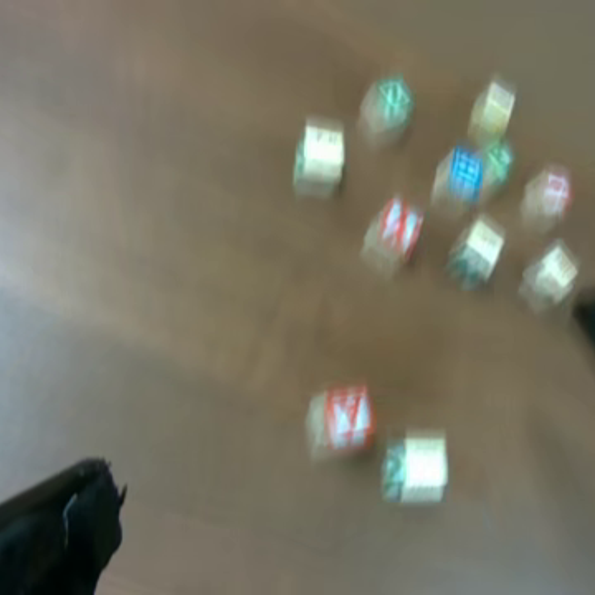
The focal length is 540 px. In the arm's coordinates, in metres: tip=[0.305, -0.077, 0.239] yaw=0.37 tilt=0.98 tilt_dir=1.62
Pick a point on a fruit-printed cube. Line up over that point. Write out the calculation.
Fruit-printed cube: at (341, 412)
Spot straight below the gripper: (187, 534)
Offset right in the picture ≈ 0.076 m
Offset up in the picture ≈ 0.070 m
Picture right, in the arm's axes = (cos(yaw), sin(yaw)) = (cos(0.37), sin(0.37)) = (0.932, 0.362)
Picture up, in the arm's axes = (-sin(yaw), cos(yaw)) = (-0.362, 0.932)
Move = offset right × picture right + offset up × picture up = 0.076 × (0.932, 0.362) + 0.070 × (-0.362, 0.932) = (0.045, 0.093) m
New position = tip + move = (0.305, -0.077) + (0.045, 0.093) = (0.350, 0.016) m
Distance to move = √(0.045² + 0.093²) = 0.103 m
Lined up already (within 0.02 m)? 0.103 ≥ 0.02, so no
